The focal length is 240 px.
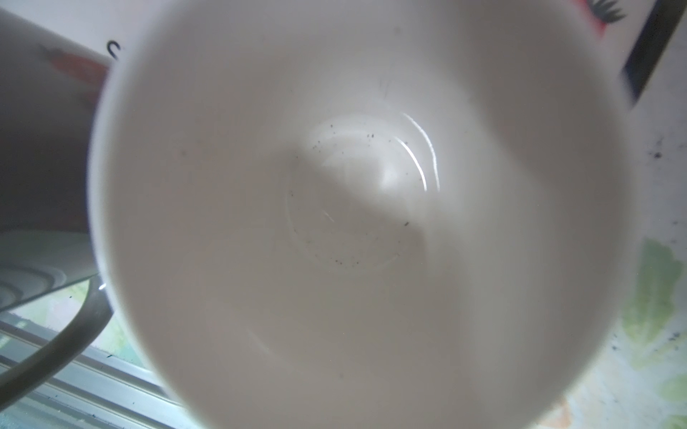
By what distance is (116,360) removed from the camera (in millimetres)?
170

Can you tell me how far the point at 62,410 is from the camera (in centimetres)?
18.4

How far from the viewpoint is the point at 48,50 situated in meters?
0.068

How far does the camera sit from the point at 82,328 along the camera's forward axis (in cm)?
9.9

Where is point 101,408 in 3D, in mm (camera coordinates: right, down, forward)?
(-178, 128, 181)

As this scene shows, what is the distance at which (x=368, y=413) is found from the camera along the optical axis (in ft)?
0.202

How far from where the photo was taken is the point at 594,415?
0.135 m

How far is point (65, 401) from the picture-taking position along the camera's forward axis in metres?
0.184

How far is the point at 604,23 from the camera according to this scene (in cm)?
9.5

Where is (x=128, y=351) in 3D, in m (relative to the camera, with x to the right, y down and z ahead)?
(-0.144, 0.080, 0.166)

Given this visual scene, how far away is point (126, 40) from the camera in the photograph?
0.121 m
